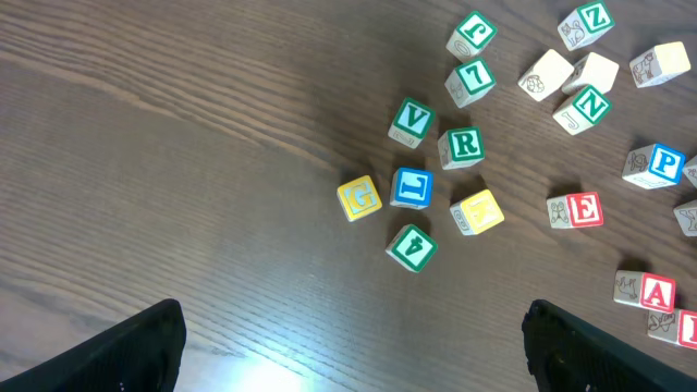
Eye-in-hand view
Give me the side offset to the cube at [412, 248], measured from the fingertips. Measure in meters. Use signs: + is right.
+0.051

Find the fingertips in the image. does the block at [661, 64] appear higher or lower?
higher

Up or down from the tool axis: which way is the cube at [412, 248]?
down

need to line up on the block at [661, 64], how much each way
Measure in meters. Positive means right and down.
[+0.293, -0.039]

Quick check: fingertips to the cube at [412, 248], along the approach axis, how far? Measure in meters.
0.176

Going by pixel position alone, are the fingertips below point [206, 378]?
no

